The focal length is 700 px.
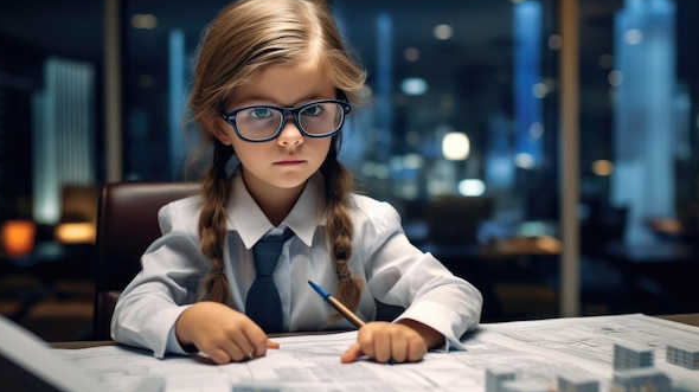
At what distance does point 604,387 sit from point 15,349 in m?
0.48

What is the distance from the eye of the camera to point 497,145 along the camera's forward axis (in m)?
4.67

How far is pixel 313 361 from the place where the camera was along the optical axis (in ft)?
2.52

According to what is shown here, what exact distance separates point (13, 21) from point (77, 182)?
1069 mm

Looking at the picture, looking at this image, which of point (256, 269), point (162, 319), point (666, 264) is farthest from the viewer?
point (666, 264)

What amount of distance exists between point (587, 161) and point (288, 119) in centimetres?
372

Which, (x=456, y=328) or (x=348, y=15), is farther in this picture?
(x=348, y=15)

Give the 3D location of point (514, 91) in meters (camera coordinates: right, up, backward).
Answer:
(1.08, 0.68, -4.59)

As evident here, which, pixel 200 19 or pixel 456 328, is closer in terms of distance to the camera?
pixel 456 328

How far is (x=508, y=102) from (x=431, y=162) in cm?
64

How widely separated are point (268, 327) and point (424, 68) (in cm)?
371

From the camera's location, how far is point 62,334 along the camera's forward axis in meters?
3.71

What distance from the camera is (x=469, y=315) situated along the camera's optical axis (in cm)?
94

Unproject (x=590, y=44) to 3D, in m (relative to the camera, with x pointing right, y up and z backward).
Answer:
(1.48, 0.93, -4.32)

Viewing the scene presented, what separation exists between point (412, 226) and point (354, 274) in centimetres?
334

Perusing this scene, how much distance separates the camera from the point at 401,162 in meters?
4.64

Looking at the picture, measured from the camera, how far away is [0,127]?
171 inches

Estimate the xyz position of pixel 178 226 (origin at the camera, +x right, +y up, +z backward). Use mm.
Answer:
(-284, -51, -1173)

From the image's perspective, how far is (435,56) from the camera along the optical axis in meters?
4.61

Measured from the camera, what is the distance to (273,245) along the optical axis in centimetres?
113

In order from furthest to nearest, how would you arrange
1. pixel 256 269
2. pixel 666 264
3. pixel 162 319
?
pixel 666 264
pixel 256 269
pixel 162 319

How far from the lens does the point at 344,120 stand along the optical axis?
108cm

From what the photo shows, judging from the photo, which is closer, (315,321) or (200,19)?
(315,321)
